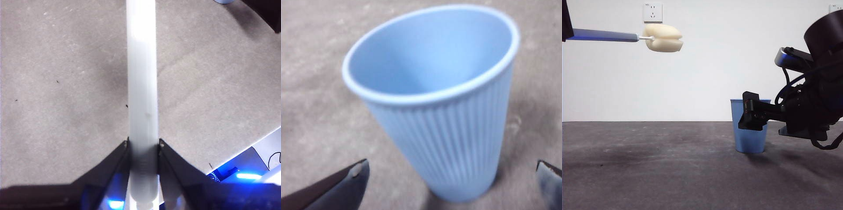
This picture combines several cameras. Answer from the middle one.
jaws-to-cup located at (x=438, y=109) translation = 0.006 m to the left, 0.043 m up, 0.029 m back
